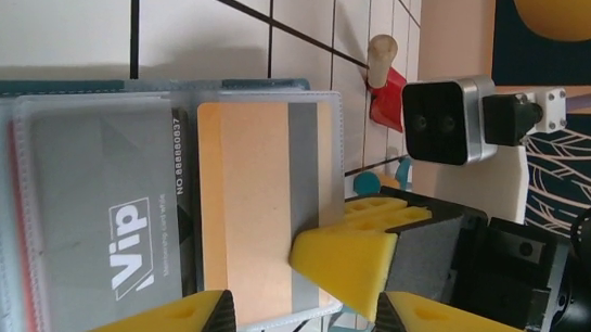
Suppose the arm on whichever side of the frame is closer handles the grey card at [101, 218]. Is that the right-side arm?
(1) no (2) yes
Answer: (1) no
Panning a tight window horizontally from the grey card at [101, 218] toward the tan-gold card at [258, 206]: is that a pan to the left or right?
(1) right (2) left
Answer: (1) right
